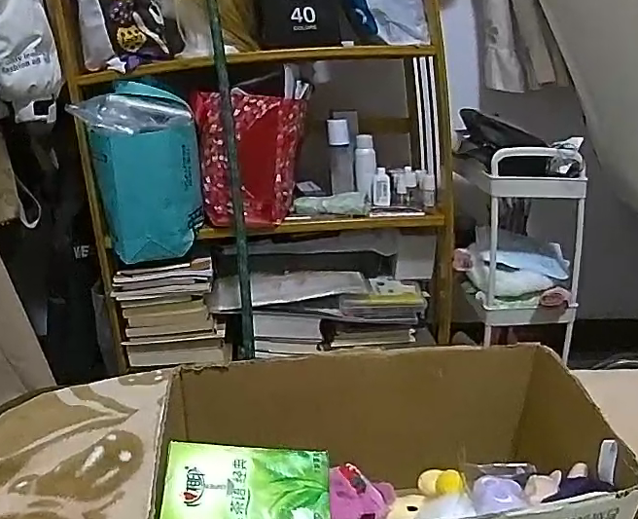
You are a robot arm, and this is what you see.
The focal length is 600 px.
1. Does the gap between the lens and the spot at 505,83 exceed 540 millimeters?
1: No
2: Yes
2
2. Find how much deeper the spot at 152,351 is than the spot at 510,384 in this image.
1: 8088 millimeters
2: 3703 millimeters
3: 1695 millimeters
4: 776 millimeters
4
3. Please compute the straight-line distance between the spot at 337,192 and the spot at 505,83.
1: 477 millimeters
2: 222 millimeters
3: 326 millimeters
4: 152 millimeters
1
